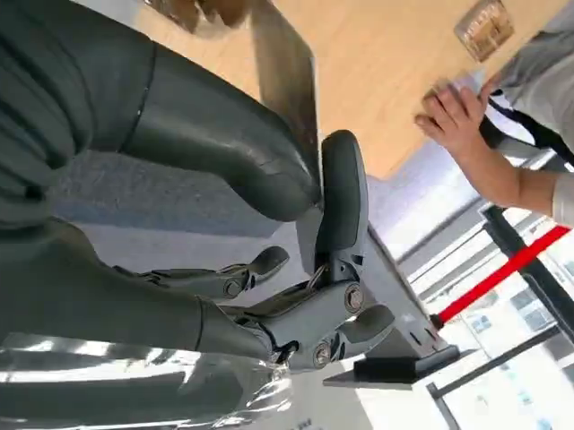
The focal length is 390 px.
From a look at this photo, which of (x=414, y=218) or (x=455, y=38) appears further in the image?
(x=414, y=218)

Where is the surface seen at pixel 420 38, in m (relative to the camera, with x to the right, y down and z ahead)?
(0.151, -0.201, 0.427)

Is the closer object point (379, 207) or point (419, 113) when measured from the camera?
point (419, 113)

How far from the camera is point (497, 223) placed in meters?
3.18

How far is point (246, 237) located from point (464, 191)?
1809mm

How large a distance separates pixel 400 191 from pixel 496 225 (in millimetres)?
1302

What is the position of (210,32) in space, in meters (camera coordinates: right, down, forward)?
(-0.037, -0.090, 0.196)

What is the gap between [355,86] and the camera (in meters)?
0.45

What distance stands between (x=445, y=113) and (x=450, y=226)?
300.7 centimetres

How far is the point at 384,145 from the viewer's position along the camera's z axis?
569 millimetres

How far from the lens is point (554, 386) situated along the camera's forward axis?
9.509 ft

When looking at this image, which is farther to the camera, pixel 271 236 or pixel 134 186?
pixel 271 236

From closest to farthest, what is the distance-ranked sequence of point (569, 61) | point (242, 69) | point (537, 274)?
1. point (242, 69)
2. point (569, 61)
3. point (537, 274)

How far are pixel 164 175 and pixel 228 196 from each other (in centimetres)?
32.7

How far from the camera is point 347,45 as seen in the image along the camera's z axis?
0.39 metres

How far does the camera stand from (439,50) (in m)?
0.46

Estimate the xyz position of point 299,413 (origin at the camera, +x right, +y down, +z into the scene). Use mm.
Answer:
(102, 1631, 3160)

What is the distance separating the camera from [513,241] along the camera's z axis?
10.110 feet

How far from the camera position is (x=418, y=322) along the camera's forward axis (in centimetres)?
122.7

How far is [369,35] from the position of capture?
1.292 ft

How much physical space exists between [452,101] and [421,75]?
8.6 centimetres

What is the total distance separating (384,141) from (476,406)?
140.65 inches

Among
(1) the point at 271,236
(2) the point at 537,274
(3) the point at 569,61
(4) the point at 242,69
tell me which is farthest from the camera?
(2) the point at 537,274
